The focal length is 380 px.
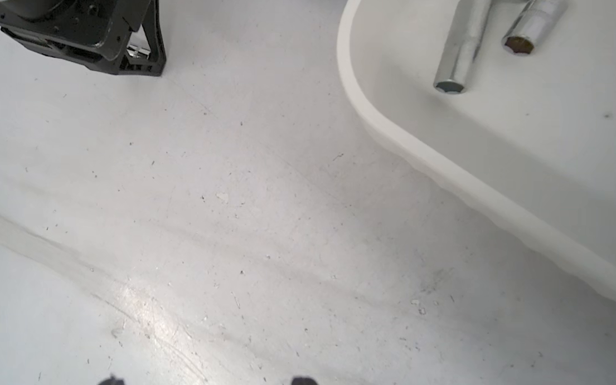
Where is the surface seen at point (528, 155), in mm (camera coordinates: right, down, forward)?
(110, -19, 234)

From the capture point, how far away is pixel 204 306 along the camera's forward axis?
236mm

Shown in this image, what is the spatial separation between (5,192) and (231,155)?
199 mm

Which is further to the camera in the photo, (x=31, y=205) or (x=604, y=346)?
(x=31, y=205)

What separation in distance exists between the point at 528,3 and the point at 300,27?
0.124 m

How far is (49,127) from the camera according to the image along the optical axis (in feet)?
0.871

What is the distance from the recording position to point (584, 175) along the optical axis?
23.1 cm

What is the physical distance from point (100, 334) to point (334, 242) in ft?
0.564

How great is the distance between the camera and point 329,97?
0.819 ft

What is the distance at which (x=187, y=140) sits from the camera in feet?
0.831

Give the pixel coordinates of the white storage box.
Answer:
(359, 42)

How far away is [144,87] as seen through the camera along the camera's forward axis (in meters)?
0.262

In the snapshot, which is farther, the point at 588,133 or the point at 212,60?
the point at 212,60

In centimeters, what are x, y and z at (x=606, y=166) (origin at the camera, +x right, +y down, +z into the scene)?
(14.1, -1.3, 23.1)

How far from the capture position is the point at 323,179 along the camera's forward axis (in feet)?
0.795

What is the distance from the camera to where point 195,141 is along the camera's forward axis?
0.829 feet

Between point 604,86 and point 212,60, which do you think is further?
point 212,60

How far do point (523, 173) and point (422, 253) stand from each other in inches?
2.50
